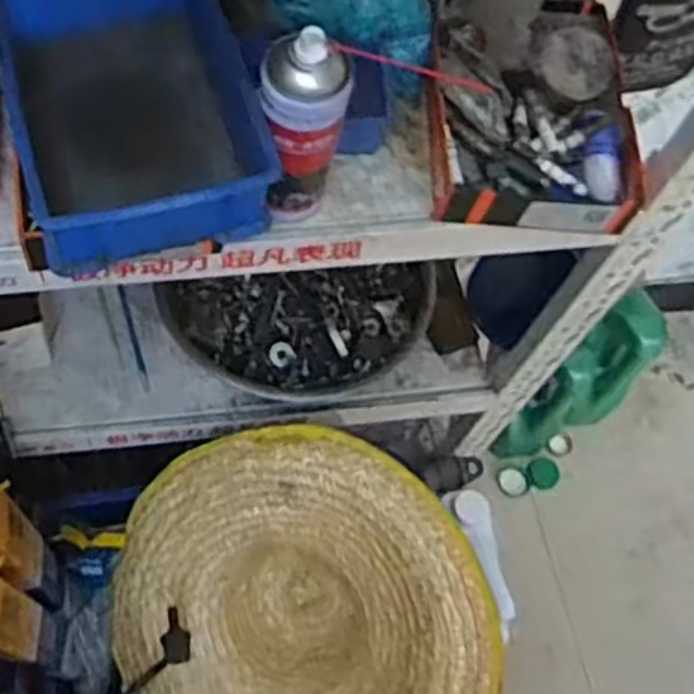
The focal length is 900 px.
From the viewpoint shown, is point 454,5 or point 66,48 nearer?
point 66,48

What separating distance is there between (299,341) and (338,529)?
22.5 cm

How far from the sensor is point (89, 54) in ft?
2.344

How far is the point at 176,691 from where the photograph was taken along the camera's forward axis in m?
1.112

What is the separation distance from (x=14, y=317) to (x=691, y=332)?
128.1cm

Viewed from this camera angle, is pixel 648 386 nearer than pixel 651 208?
No

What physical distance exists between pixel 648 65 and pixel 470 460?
0.652m

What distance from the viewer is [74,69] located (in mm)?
711

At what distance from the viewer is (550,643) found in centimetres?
153.6

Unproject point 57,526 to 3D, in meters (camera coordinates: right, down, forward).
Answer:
(-0.385, 0.236, 1.183)

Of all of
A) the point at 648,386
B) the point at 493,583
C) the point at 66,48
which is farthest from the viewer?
the point at 648,386

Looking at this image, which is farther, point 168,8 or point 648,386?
point 648,386

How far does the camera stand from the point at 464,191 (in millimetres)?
746

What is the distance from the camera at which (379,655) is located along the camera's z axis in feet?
3.575

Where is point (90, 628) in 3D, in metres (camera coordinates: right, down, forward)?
(-0.319, 0.345, 1.121)

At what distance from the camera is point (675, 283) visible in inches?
69.66

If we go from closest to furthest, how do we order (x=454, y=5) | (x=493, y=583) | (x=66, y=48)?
(x=66, y=48) < (x=454, y=5) < (x=493, y=583)

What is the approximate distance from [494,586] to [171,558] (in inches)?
17.72

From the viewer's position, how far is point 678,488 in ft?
5.575

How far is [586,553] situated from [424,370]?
617 millimetres

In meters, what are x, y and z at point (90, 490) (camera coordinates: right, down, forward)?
(-0.384, 0.212, 1.332)

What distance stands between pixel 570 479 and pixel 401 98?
1015mm

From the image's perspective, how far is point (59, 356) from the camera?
1106 millimetres
